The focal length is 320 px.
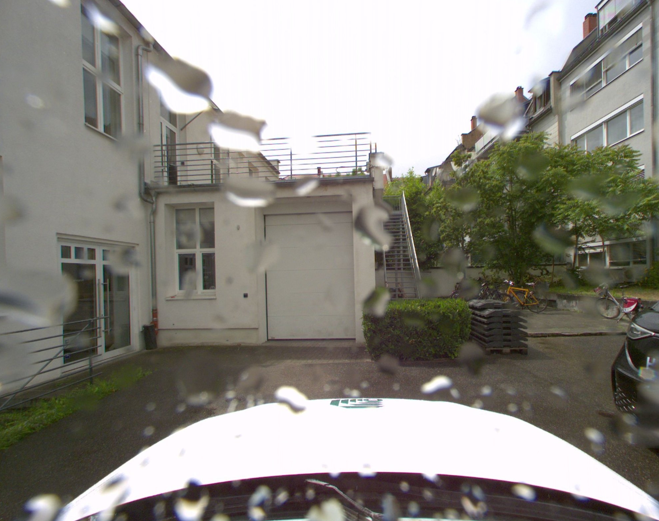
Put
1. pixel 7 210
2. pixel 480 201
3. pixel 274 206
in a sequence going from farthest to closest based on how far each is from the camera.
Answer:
1. pixel 480 201
2. pixel 274 206
3. pixel 7 210

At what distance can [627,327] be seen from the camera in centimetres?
297

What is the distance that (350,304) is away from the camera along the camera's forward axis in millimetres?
8556

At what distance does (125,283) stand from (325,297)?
5079mm

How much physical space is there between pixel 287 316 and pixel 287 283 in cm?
91

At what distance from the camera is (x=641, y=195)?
33.8ft

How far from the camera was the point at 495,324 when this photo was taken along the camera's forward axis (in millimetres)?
5842

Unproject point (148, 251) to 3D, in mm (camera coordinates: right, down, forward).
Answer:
(-4593, -206, 8605)

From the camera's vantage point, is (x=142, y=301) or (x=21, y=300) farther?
(x=142, y=301)

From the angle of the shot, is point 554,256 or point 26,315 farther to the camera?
point 554,256

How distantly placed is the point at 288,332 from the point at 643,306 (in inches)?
288

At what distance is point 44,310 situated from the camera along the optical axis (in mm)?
5891

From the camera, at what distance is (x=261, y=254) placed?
8604mm

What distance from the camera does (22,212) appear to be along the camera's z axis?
5657 mm

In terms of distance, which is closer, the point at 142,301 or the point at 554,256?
the point at 142,301

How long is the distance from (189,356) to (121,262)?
2683 mm

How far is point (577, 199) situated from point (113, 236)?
47.6 ft

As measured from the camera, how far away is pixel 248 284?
324 inches

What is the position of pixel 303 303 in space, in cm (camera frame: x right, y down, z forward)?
(-68, 116, 876)

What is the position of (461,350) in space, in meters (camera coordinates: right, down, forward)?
(2.49, 1.67, 5.79)

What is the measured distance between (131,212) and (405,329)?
698 centimetres

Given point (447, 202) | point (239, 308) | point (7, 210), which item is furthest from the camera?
point (447, 202)

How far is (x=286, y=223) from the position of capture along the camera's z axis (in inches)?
351
